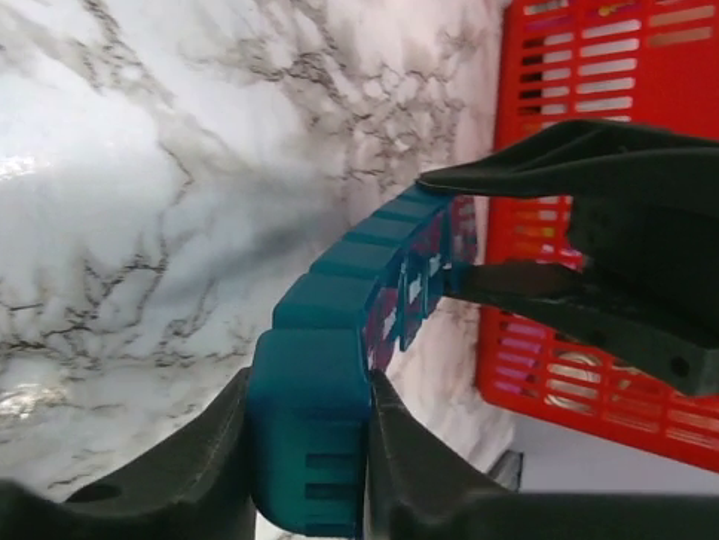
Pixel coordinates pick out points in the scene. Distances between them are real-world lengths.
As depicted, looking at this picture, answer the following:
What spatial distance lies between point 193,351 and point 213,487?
11.4 cm

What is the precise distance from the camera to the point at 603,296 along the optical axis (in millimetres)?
248

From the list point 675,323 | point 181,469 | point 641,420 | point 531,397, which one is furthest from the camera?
point 531,397

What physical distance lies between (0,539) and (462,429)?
538mm

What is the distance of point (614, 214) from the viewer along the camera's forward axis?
25.7 centimetres

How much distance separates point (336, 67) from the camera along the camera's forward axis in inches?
10.43

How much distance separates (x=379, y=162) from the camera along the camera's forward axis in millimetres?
317

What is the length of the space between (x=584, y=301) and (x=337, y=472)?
16.6 cm

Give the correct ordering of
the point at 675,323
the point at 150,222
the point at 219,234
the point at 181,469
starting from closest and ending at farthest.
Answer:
the point at 181,469, the point at 150,222, the point at 219,234, the point at 675,323

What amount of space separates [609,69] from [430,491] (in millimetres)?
502

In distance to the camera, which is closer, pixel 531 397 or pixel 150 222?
pixel 150 222

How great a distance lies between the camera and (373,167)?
1.022 feet

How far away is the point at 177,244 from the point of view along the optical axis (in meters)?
0.180

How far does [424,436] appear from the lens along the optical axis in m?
0.097

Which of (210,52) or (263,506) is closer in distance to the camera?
(263,506)

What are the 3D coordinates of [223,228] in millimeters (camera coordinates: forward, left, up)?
(201, 47, 14)

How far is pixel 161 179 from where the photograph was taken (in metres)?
0.173

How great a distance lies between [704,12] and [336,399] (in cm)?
48.9

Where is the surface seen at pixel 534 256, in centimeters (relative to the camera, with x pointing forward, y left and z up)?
(53.0, -15.6, 1.1)

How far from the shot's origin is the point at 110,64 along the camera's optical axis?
0.153 metres

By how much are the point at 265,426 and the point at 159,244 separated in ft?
0.290

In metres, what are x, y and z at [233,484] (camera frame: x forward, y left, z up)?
(0.099, 0.022, -0.037)

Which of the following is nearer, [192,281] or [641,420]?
[192,281]
